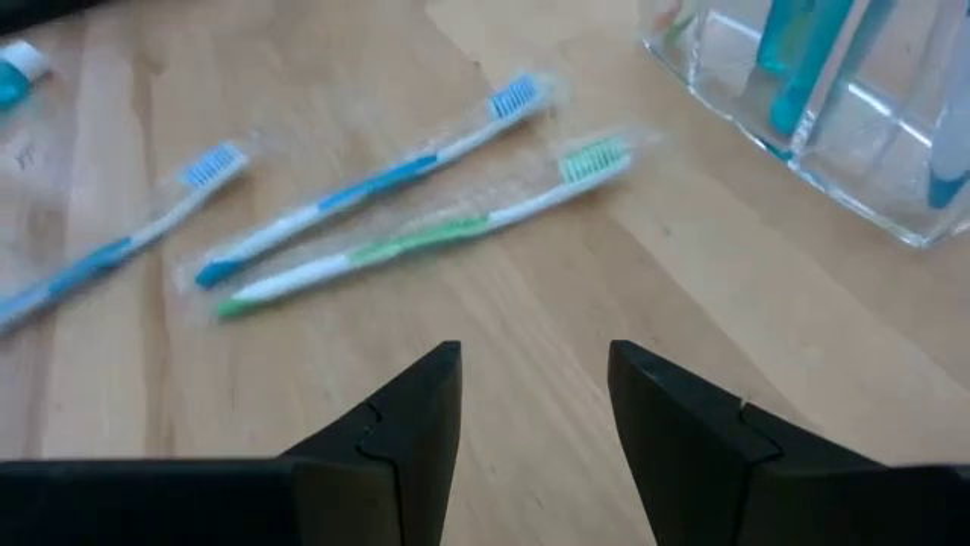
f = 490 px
To make the blue-bristled toothbrush at pixel 523,97's bounding box enclose the white toothbrush at pixel 217,167 as well, do you extend it on the left or right side?
Left.
Suppose the white toothbrush at pixel 217,167 gets carried past the blue-bristled toothbrush at pixel 523,97 to its far side. Would it go left or right across the image?
Right.
For the longest reach from an image edge to the blue bottle at pixel 25,65, should the arm enter from the left or right edge?
Right.
If the image is revealed gradually from the bottom up, which of the blue bottle at pixel 25,65 or the white toothbrush at pixel 217,167 appears first?
The white toothbrush.
If the photo were read like a map with north at the top, which of the blue bottle at pixel 25,65 or the white toothbrush at pixel 217,167 would be further north?
The blue bottle.
